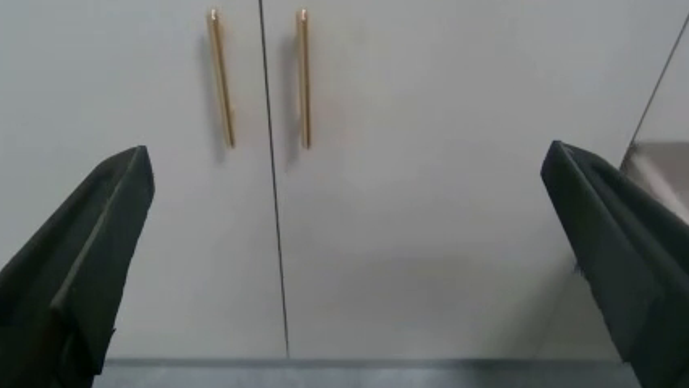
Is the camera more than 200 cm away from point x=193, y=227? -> Nope
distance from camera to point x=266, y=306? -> Approx. 80.2 cm
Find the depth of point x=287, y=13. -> Approx. 49.0 cm
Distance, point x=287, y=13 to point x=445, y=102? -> Approx. 19.5 cm
